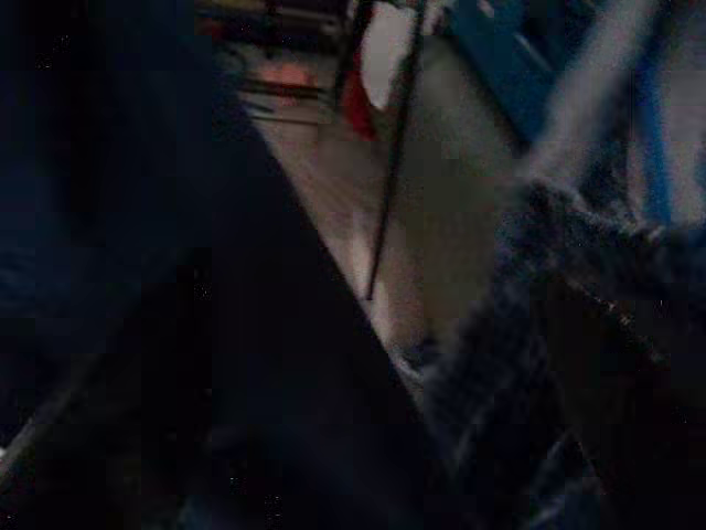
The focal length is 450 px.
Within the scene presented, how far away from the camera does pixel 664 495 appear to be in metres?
0.062

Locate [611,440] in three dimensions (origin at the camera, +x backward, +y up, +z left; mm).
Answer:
(-72, -30, -43)

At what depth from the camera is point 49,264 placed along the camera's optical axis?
0.093 m

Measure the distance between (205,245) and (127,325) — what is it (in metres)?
0.028

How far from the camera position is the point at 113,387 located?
0.060 meters

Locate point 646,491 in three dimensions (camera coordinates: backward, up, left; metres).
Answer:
(-0.065, -0.035, -0.044)

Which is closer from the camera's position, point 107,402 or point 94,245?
point 107,402

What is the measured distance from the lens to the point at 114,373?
0.061 metres

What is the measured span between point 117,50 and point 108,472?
0.238 ft

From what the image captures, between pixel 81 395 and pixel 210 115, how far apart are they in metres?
0.055

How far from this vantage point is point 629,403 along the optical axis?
0.224ft

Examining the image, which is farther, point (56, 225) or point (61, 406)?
point (56, 225)

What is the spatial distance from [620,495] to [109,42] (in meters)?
0.118

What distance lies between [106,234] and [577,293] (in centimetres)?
9.6

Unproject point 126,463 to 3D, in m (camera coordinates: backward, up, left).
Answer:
(-0.060, -0.028, 0.031)

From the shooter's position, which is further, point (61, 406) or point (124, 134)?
point (124, 134)

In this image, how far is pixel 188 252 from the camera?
0.091 meters

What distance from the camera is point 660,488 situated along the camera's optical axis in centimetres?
6.3

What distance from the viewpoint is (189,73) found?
0.277 feet

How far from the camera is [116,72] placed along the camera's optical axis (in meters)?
0.084

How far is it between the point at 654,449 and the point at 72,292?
11.0 cm
